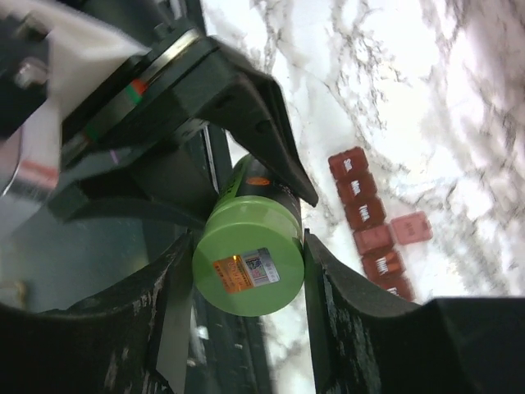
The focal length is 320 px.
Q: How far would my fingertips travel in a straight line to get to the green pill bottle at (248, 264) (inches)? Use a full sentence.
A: The distance separating the green pill bottle at (248, 264) from the fingertips is 0.6 in.
